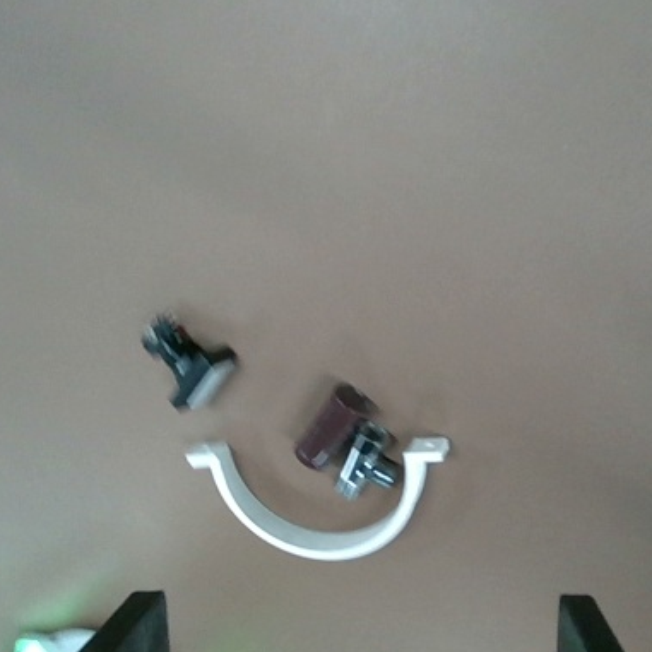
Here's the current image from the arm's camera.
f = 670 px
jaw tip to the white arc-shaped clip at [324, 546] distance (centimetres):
36
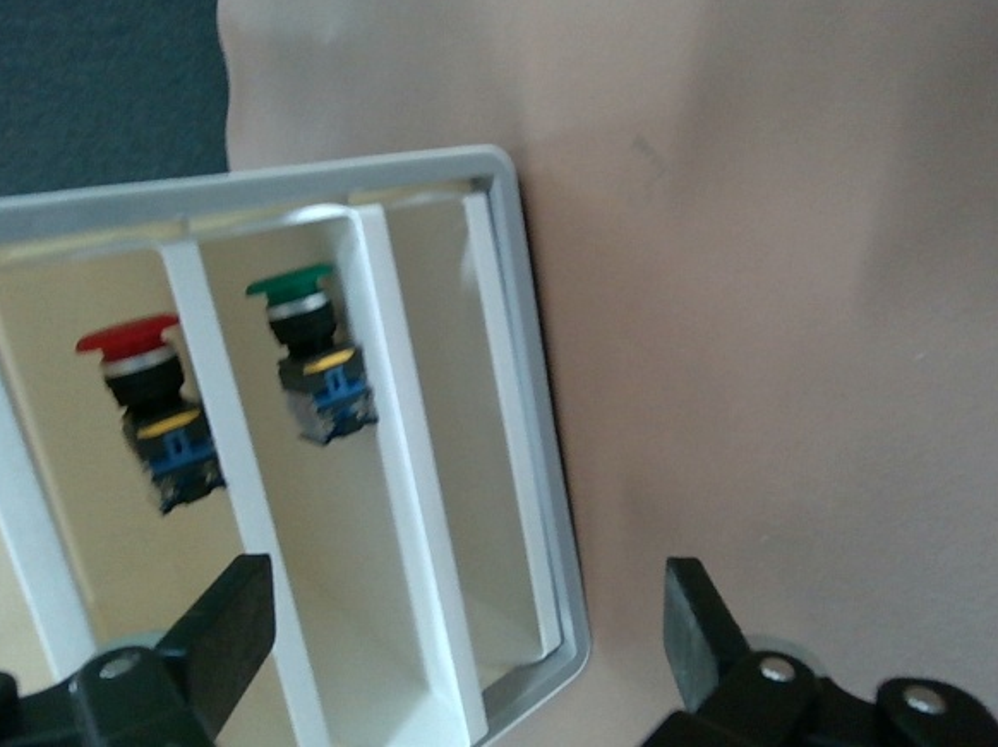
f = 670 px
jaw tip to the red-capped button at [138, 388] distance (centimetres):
18
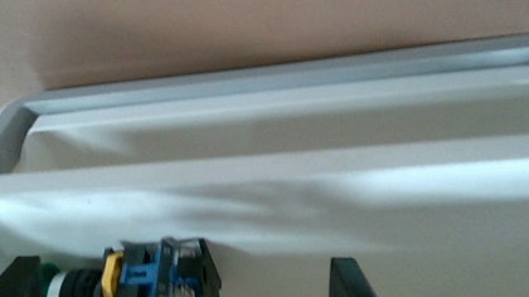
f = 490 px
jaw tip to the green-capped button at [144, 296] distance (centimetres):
3
